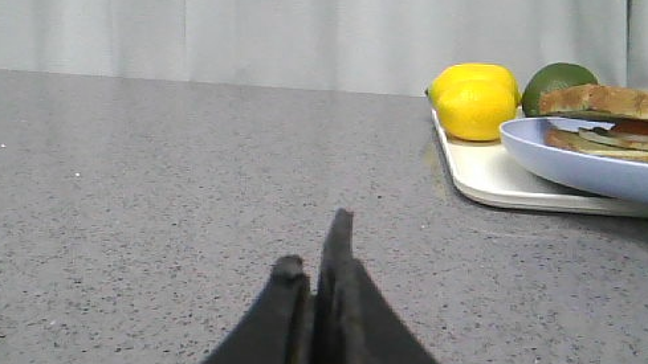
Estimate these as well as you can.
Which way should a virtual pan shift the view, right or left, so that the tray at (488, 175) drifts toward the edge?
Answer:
left
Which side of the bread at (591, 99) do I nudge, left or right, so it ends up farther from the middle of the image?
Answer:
left
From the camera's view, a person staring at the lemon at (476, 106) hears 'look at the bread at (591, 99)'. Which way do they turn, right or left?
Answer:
right
